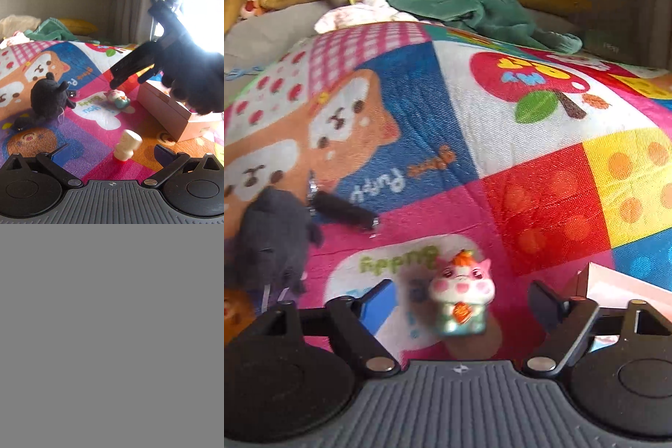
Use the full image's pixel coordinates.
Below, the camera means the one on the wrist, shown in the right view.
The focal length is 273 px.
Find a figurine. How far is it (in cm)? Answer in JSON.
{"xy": [462, 295], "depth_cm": 19.3}
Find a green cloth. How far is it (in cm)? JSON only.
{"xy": [476, 5], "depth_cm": 51.7}
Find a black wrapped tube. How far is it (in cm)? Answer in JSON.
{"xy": [344, 210], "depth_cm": 25.3}
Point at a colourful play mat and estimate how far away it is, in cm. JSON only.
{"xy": [549, 199], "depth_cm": 22.9}
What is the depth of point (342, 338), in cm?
6.9
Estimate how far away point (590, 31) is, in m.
0.541
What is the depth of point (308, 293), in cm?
20.7
